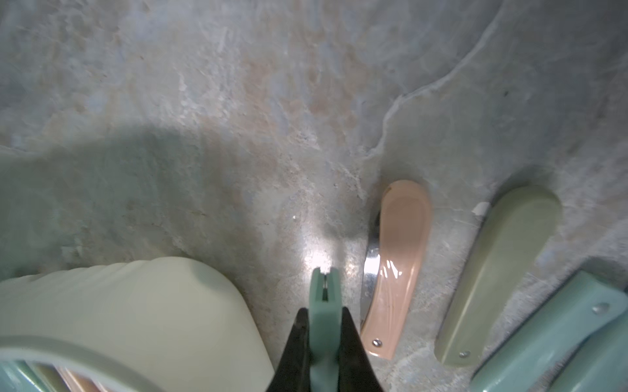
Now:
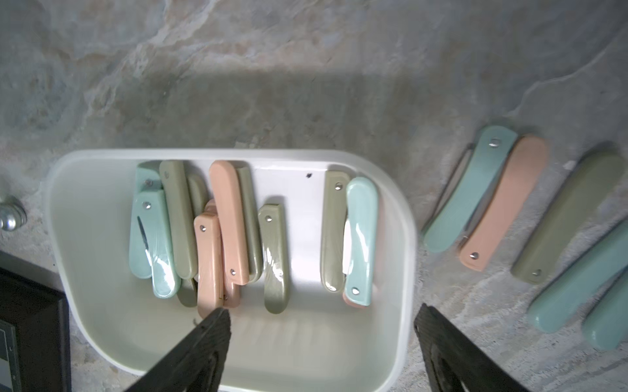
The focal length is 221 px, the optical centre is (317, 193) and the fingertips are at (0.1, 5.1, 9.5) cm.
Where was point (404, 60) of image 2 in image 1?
[200, 108]
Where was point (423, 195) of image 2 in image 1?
[294, 274]
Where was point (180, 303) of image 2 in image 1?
out of view
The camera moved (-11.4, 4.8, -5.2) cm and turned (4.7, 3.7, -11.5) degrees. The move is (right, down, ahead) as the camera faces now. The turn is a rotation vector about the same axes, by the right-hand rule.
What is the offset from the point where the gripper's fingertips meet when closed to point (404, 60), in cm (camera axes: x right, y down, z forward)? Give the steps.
In image 1: (200, 108)
Lens distortion: small
With the camera's turn undone = (200, 108) rotated by (-4.7, -3.7, 11.5) degrees = (203, 103)
Shift in x = 203 - 404 = -201 px
Pixels from centre = 203 - 317 = -114 px
Depth = (focal length * move right - pixels from centre * move ahead) / shift = (221 * (-11.4) - (-114) * (-5.2)) / (-201) = (-2519.4 - 592.8) / (-201) = -3112.2 / (-201) = 15.5 cm
Right of the camera ~ 6.1 cm
Down from the camera ~ -8.8 cm
From the fingertips = (right, down, depth) - fingertips = (6.1, -8.8, 15.5) - (0.1, 5.1, 9.5) = (6.0, -13.9, 6.0) cm
If I closed now, would that point be between the fingertips? no
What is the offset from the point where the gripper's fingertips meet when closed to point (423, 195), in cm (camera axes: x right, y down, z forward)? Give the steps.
In image 1: (294, 274)
Lens distortion: small
With the camera's turn undone = (294, 274) rotated by (-4.7, -3.7, 11.5) degrees = (260, 288)
Shift in x = 260 - 423 = -163 px
Pixels from centre = 260 - 317 = -57 px
Depth = (focal length * move right - pixels from centre * move ahead) / shift = (221 * (-11.4) - (-57) * (-5.2)) / (-163) = (-2519.4 - 296.4) / (-163) = -2815.8 / (-163) = 17.3 cm
Right of the camera = (x - centre x) * depth / focal length = (423 - 317) * 17.3 / 221 = 8.3 cm
Down from the camera = (y - centre y) * depth / focal length = (195 - 193) * 17.3 / 221 = 0.2 cm
From the fingertips = (right, down, depth) - fingertips = (8.3, 0.2, 17.3) - (0.1, 5.1, 9.5) = (8.2, -4.9, 7.8) cm
If I closed now, would that point be between the fingertips? no
